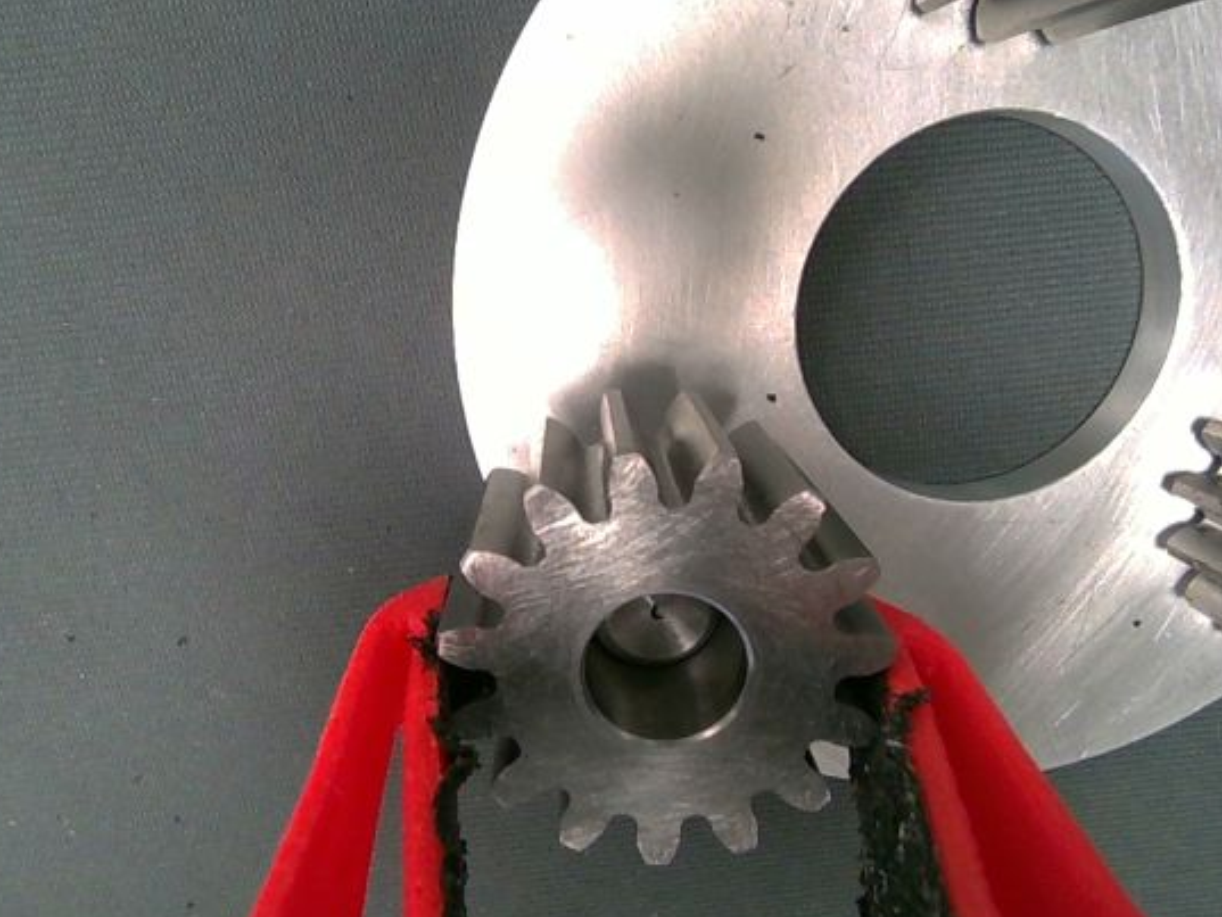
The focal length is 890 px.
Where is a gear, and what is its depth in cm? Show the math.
Pixel: (667, 633)
Edge pixels: (513, 472), (788, 803)
Size in the image = sqrt((788 - 513)^2 + (803 - 472)^2) = 430 px
Real size: about 4.2 cm
Distance = focal length * real size / size in the image = 890 * 4.2 / 430 = 8.7 cm
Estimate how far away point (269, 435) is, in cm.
12.2
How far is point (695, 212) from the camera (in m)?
0.110
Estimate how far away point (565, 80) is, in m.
0.106
